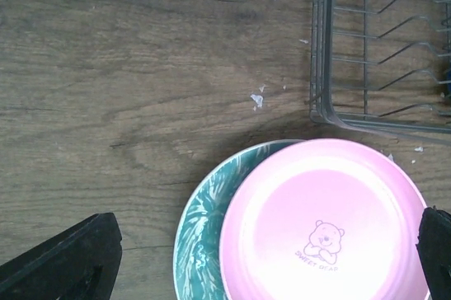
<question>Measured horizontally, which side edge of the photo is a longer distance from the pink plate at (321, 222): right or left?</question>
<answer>left</answer>
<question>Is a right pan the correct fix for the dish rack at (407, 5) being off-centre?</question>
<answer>yes</answer>
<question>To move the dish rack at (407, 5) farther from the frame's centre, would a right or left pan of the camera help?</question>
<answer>left</answer>
